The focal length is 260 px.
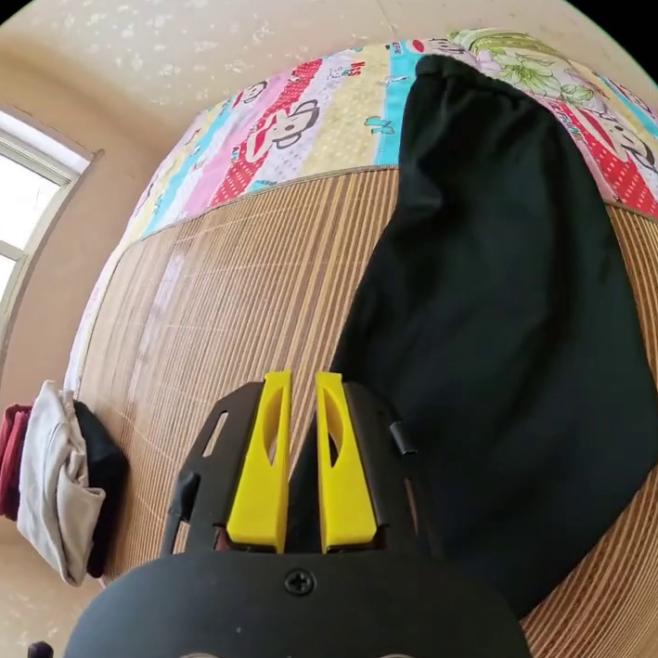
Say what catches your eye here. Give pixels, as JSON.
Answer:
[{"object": "colourful quilt", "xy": [299, 122]}, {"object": "mat", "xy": [225, 299]}, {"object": "pants", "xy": [503, 317]}]

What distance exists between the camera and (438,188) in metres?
0.22

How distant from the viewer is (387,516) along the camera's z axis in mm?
56

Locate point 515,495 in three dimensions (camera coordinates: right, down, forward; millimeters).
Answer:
(121, 94, 118)

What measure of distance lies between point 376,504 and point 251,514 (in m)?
0.03

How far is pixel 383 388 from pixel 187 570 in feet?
0.53

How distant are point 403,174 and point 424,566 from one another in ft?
0.98

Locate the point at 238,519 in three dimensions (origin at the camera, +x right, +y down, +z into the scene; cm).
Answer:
(-2.3, 4.8, 5.2)

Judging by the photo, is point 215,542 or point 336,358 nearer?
point 215,542

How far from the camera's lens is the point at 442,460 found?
5.69 inches

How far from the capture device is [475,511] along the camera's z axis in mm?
123

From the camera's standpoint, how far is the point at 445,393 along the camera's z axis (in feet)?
0.52

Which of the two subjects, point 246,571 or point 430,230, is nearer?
point 246,571

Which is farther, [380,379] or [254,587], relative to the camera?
[380,379]

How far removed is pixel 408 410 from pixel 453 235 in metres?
0.14

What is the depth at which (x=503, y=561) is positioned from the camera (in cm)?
10.1

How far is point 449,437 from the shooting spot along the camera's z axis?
149 mm

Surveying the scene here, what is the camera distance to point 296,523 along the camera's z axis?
0.519ft
